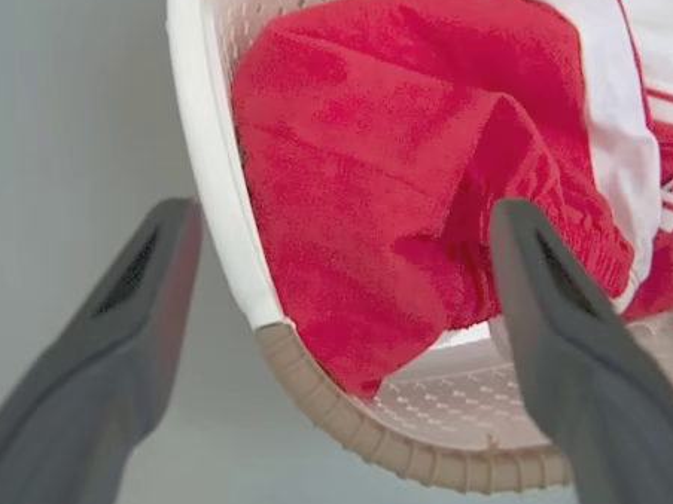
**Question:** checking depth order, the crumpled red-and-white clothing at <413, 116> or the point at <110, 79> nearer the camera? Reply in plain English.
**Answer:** the crumpled red-and-white clothing at <413, 116>

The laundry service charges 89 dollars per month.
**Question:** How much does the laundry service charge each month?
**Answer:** 89 dollars

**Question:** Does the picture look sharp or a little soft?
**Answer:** A little soft and blurry

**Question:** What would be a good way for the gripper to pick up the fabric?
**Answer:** Pinch a raised fold and lift it slowly so it doesn't snag on the rim.

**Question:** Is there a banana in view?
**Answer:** No, there is no banana in view.

